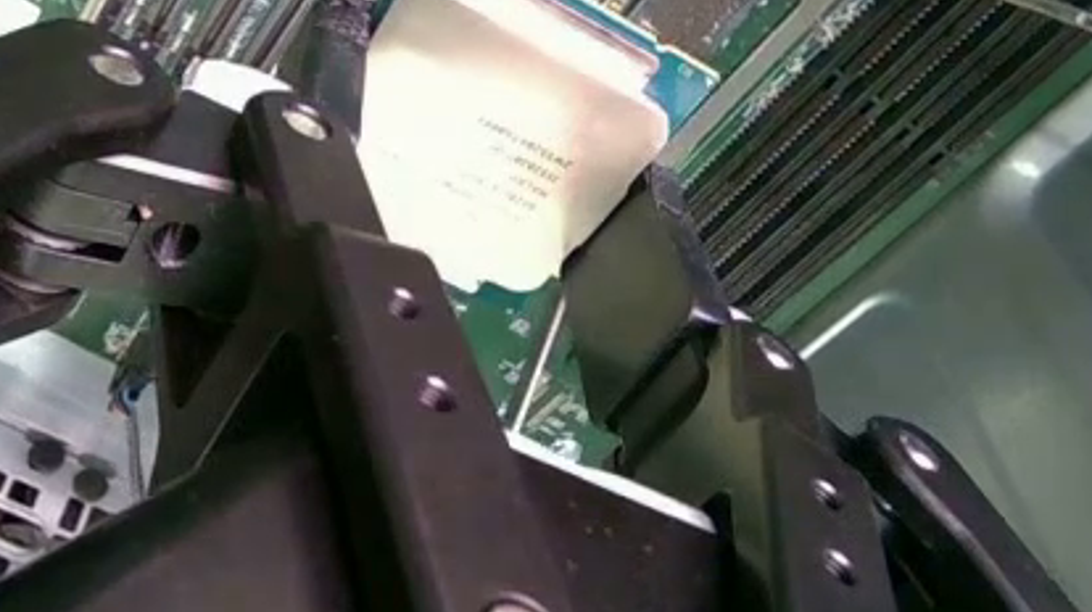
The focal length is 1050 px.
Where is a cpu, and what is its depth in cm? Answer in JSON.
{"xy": [502, 122], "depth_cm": 14.7}
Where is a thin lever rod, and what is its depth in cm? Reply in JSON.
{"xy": [1048, 11], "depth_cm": 14.7}
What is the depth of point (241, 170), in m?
0.110
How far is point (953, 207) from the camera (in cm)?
22.1
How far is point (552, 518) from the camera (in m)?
0.084
